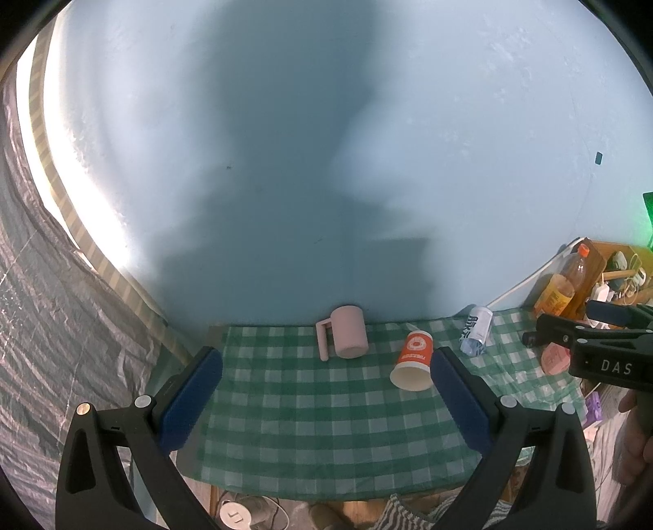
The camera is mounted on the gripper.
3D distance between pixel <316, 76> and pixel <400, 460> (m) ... 0.625
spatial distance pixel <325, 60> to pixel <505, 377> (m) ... 0.690
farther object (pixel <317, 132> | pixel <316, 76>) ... pixel <317, 132>
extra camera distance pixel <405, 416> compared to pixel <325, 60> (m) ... 0.184
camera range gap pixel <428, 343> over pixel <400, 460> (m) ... 0.119
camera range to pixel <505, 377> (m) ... 0.435
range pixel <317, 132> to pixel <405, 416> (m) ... 0.514
